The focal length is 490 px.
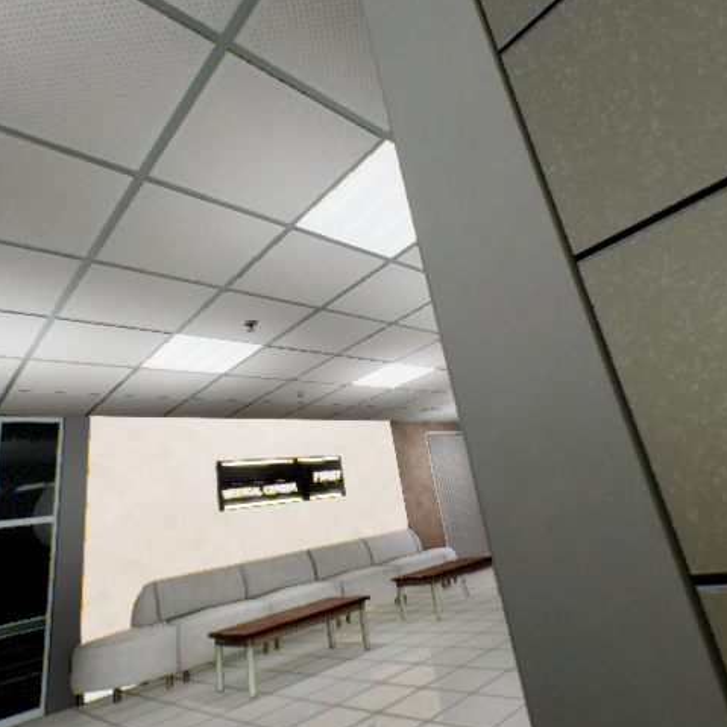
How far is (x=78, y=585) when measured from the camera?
243 inches

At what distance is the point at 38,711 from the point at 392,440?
6735 millimetres

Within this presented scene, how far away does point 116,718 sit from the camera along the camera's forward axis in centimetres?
496

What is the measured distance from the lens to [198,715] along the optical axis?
453 centimetres

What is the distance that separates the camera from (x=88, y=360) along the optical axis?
5049mm

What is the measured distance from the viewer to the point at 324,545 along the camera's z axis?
8.44 metres

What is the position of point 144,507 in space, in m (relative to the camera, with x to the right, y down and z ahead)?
(-2.98, 1.95, 6.94)

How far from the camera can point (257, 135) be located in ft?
8.44

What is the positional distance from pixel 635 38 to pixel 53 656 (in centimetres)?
743

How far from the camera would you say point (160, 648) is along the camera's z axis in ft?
18.9

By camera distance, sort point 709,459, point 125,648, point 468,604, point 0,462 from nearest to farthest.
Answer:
point 709,459 < point 125,648 < point 0,462 < point 468,604

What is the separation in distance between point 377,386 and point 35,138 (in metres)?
5.88

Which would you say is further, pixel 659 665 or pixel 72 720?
pixel 72 720

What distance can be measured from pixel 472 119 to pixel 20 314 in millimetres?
4237

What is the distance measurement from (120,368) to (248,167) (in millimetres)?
3439

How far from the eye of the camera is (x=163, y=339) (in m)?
4.84

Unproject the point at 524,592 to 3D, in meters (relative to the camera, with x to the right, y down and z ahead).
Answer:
(0.26, 0.37, 0.80)

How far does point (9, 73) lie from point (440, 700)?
4.55 metres

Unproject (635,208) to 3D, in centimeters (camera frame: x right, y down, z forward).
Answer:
(43, -25, 74)

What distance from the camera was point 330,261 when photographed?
393 centimetres

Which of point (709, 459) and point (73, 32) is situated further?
point (73, 32)

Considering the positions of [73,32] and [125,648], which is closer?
[73,32]

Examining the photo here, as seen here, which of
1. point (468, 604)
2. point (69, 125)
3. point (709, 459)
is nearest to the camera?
point (709, 459)
